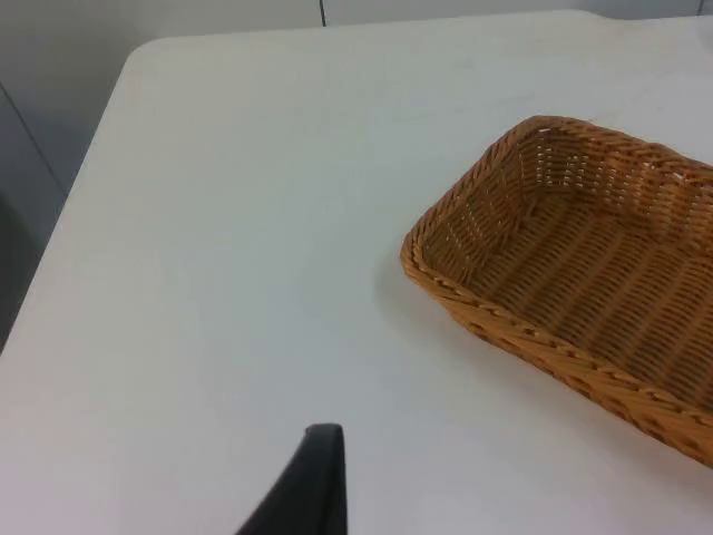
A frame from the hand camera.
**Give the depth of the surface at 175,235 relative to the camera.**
577 mm

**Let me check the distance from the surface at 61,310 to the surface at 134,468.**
160 mm

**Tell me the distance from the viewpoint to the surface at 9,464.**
448 mm

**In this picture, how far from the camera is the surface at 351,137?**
645 mm

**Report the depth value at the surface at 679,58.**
684 mm

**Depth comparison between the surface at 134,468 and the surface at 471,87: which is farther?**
The surface at 471,87

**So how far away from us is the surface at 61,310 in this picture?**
533 mm

